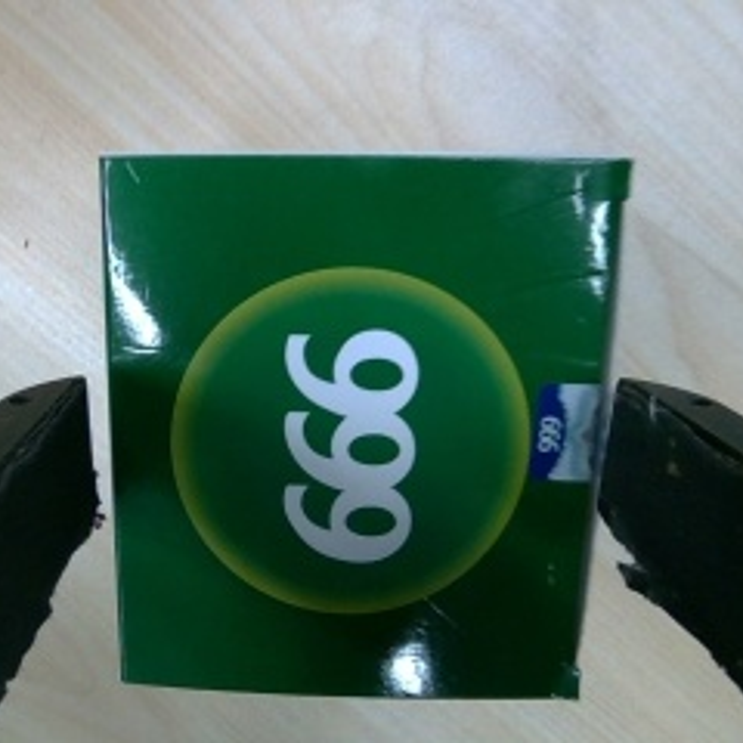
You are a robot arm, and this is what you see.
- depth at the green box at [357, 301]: 10 cm
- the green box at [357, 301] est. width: 6 cm
